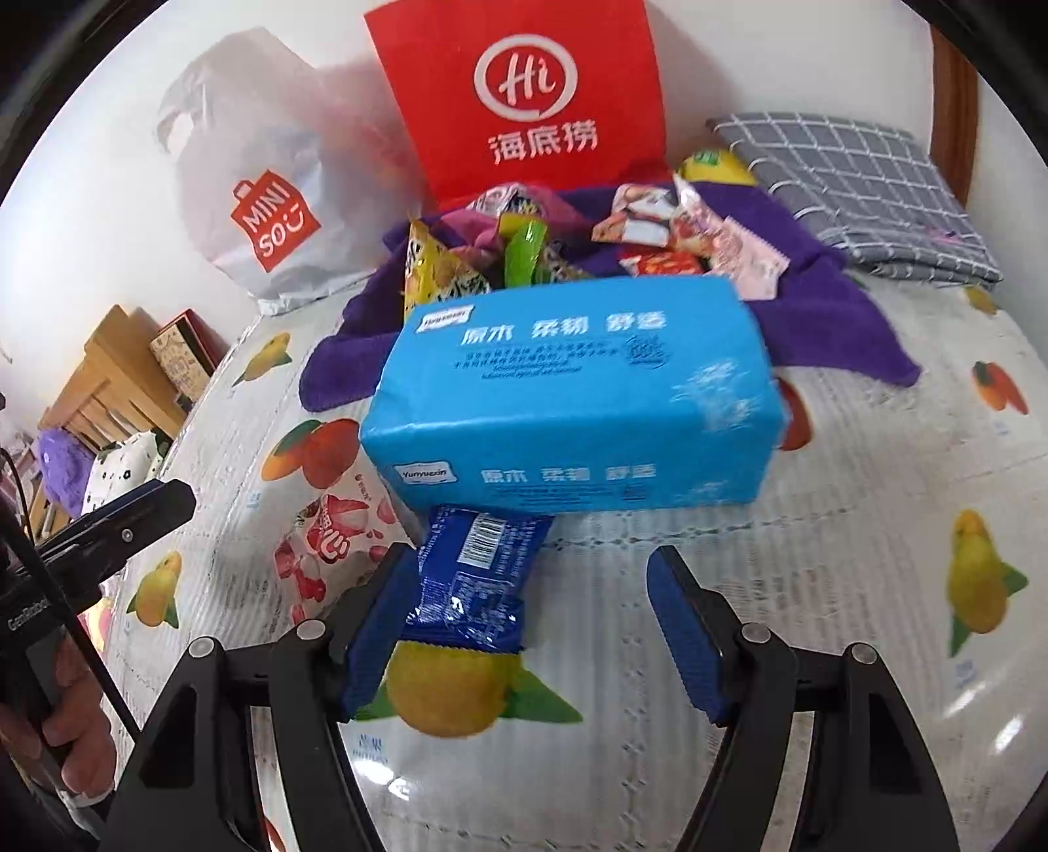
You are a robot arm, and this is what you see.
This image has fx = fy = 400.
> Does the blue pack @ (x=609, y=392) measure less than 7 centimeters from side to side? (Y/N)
N
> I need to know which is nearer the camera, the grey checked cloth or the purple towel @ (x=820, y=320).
purple towel
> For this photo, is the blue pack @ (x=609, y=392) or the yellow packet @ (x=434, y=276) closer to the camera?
blue pack
